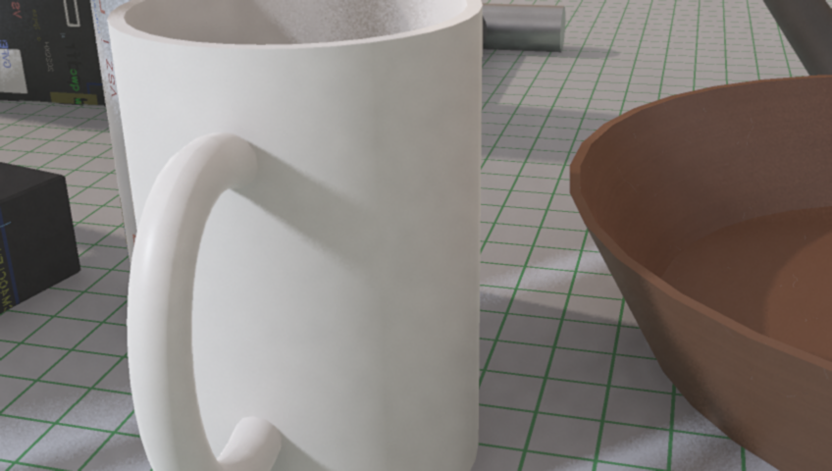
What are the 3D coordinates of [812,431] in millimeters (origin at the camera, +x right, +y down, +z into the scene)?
(81, 40, 206)

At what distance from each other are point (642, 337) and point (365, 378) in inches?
4.59

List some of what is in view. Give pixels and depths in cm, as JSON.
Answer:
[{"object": "mug", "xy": [303, 232], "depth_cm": 18.2}]

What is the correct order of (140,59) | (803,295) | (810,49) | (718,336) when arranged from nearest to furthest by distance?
(140,59) → (718,336) → (803,295) → (810,49)

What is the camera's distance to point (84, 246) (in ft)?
1.153

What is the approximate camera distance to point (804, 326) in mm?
283

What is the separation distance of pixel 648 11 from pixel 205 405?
22.37 inches

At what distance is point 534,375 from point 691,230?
0.099 metres

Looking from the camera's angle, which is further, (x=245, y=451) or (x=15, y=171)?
(x=15, y=171)

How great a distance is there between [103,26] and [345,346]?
12.1 centimetres

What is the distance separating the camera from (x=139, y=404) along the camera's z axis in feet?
0.517

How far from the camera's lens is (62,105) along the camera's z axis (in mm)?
512

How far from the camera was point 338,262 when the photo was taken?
186mm

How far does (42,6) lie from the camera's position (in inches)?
19.43

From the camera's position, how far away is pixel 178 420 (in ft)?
0.521

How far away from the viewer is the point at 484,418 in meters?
0.252

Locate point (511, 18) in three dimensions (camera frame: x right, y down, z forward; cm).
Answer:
(5.6, -12.7, 58.7)

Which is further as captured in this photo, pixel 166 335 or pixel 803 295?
pixel 803 295
